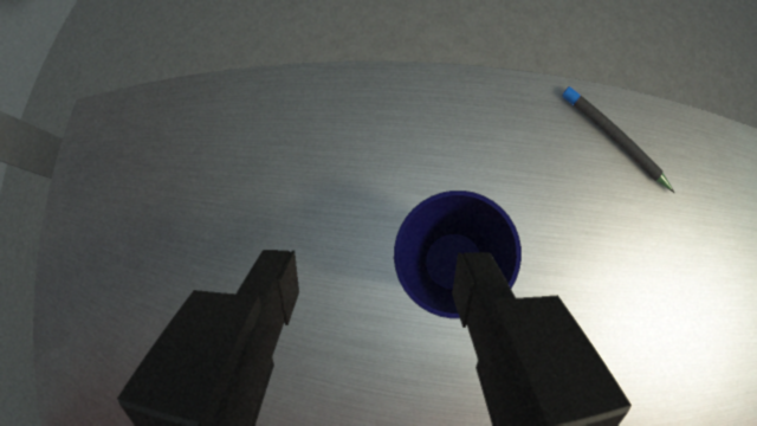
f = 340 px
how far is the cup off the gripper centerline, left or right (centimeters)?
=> right: 5.3 centimetres
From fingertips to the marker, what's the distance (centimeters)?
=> 26.5 centimetres
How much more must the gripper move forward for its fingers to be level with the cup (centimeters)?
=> 12.6 centimetres
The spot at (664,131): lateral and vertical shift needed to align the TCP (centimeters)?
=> right: 29.0 centimetres, then up: 5.8 centimetres
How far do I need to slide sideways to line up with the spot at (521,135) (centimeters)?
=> right: 12.9 centimetres
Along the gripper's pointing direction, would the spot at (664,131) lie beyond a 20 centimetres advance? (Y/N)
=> N
